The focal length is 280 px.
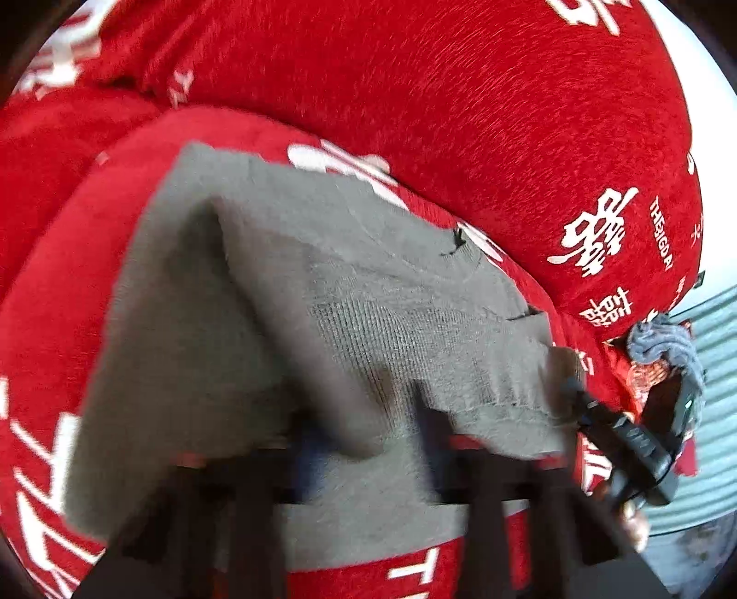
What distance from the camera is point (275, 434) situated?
10.3 centimetres

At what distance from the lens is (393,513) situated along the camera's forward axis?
0.402 feet

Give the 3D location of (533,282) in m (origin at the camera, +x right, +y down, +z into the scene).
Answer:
(0.284, -0.058, 0.439)

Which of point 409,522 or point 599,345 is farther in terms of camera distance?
point 599,345

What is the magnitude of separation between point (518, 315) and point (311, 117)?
31.8 centimetres

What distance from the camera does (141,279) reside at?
92 mm

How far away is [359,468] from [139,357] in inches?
4.21

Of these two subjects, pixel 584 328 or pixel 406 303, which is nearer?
pixel 406 303

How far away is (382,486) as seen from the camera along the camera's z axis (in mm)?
121

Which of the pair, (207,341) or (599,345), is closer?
(207,341)

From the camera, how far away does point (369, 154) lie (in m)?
0.27

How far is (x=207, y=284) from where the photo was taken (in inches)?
4.35

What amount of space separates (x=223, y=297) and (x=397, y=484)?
123 millimetres

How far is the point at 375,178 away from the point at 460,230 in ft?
0.36

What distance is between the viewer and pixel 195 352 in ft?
0.32

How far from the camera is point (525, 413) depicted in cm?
20.0

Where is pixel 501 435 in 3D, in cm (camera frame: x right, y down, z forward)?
(9.7, 8.9, 18.2)

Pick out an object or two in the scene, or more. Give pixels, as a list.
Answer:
- sweater (323, 277)
